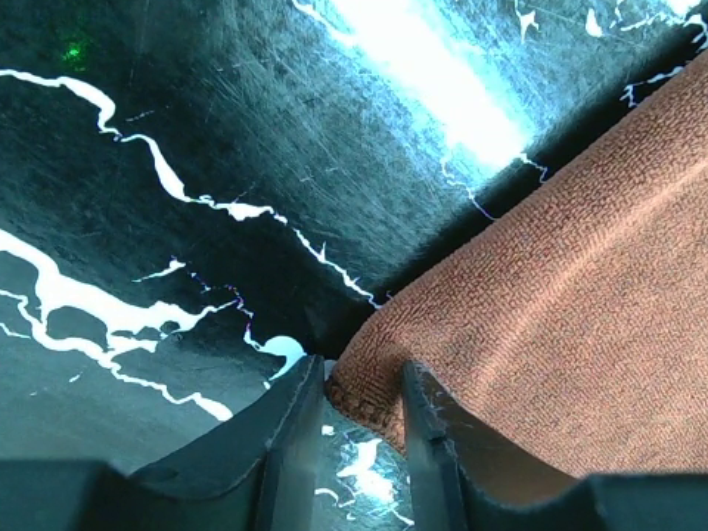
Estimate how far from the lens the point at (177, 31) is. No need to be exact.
0.11 m

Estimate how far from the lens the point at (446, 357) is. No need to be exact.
0.15 m

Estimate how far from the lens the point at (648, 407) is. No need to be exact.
0.18 m

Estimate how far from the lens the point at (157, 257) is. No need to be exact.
0.13 m

